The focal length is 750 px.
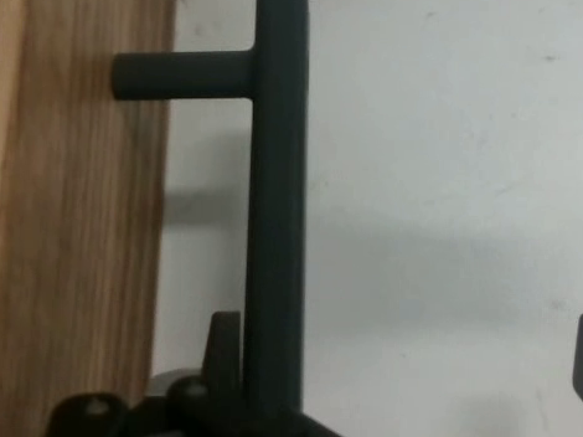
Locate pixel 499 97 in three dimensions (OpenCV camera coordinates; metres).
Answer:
(0.072, -0.042, 0.262)

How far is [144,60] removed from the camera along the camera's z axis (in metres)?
0.22

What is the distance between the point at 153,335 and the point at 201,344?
0.02m

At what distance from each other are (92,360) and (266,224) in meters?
0.06

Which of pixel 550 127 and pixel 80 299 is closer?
pixel 80 299

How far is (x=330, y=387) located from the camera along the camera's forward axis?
0.25m

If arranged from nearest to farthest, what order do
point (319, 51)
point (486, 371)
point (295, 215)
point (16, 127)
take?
1. point (16, 127)
2. point (295, 215)
3. point (486, 371)
4. point (319, 51)

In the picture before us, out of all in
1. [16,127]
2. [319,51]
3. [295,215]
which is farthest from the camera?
[319,51]

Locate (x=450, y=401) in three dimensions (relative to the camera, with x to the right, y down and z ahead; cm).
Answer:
(5.1, 5.8, 24.3)

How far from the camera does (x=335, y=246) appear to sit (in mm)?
259

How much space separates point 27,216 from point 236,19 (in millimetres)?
145

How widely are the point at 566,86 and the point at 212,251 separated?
13.5cm

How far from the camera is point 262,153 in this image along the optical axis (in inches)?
7.81

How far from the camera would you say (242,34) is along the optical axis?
11.11 inches

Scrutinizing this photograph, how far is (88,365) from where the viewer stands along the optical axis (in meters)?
0.20

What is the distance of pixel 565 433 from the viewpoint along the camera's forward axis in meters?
0.24

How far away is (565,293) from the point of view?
0.24 m

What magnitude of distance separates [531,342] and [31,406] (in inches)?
6.05

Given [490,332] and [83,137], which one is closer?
[83,137]

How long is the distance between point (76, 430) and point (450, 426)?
154 millimetres

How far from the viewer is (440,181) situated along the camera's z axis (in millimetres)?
259

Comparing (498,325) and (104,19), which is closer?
(104,19)

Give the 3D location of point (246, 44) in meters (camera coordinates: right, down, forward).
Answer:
(-0.017, -0.066, 0.281)
